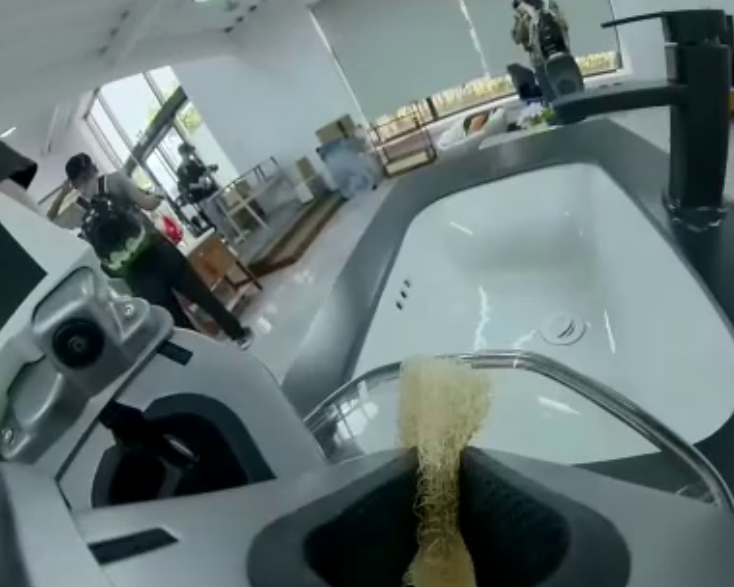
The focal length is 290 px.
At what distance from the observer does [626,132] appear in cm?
33.1

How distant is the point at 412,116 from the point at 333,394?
13.928 feet

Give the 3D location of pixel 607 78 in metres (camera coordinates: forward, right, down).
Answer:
(2.280, 2.667, -2.719)

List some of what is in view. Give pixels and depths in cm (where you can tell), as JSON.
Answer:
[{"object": "glass pot lid", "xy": [586, 419]}, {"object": "straw-coloured scrubber", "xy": [439, 439], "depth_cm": 8.8}]

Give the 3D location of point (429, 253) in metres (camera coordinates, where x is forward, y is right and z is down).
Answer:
(0.438, 0.094, -0.061)

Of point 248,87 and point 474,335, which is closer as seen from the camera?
point 474,335

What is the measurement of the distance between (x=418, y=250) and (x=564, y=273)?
0.226 m

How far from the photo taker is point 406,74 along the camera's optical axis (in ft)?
10.866

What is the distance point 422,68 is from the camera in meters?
3.205

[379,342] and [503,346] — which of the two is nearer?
[379,342]

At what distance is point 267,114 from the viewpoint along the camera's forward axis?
4.113 meters

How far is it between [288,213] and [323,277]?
2097 millimetres

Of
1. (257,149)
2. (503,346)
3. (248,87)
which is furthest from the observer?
(257,149)

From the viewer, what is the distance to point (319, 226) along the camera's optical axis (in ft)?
11.827

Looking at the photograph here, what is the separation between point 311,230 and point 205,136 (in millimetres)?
2900

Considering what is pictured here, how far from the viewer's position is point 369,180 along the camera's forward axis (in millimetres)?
3865

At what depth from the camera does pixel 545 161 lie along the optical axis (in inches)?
15.58

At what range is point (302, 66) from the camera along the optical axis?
3.548 metres
